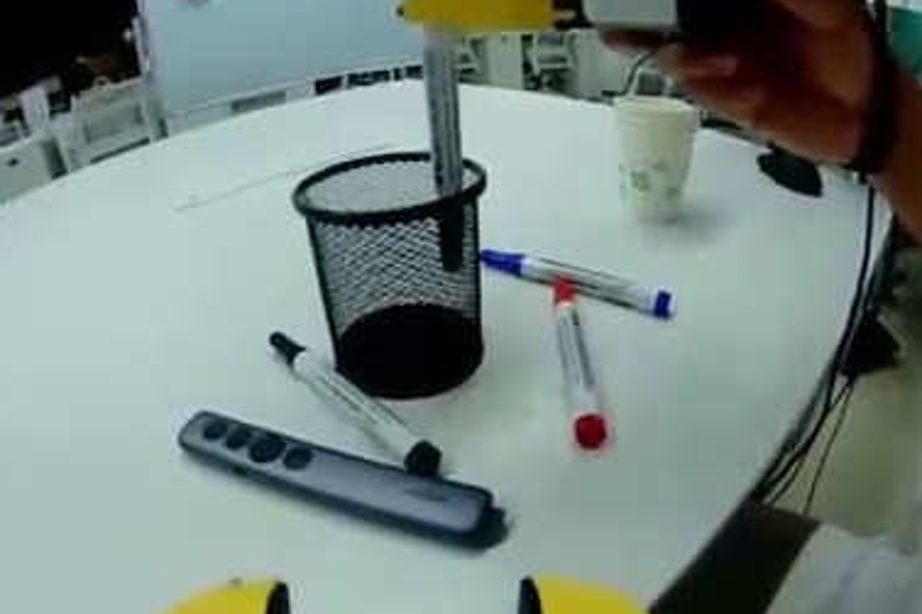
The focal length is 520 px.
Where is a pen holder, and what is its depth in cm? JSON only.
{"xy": [392, 240], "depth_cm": 20.3}
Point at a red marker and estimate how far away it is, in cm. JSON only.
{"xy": [583, 399], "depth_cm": 22.0}
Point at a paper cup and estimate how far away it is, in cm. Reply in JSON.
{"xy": [659, 128], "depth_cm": 33.8}
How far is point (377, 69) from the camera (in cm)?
140.3
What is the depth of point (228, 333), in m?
0.320
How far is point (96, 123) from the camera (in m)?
2.717
